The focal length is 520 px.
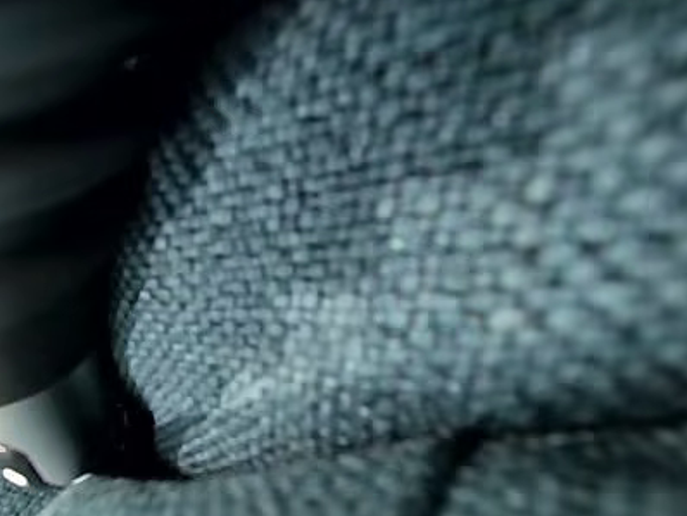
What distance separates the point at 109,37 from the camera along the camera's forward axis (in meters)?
0.04

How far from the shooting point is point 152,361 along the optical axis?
51 mm

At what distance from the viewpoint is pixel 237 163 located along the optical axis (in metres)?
0.04

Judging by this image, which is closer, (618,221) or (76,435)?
(618,221)

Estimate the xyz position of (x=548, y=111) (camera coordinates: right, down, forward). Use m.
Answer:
(0.013, -0.009, 0.037)

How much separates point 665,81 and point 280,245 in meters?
0.03

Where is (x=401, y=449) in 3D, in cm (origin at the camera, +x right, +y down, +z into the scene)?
(0.4, 1.5, 4.2)

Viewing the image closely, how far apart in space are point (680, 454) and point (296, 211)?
0.03m

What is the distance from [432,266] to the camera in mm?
40

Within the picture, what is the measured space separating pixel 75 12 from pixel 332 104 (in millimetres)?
20

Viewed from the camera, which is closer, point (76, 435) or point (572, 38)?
point (572, 38)

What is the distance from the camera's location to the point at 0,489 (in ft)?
0.21

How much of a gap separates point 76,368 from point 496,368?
0.04 m

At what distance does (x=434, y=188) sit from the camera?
40 millimetres

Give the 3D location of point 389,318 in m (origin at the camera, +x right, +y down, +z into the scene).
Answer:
(0.003, 0.005, 0.042)

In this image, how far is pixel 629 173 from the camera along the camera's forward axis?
0.116 ft

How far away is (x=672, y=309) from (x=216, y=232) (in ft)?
0.11

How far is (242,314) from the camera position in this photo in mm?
47

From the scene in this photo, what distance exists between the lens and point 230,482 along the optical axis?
0.05m
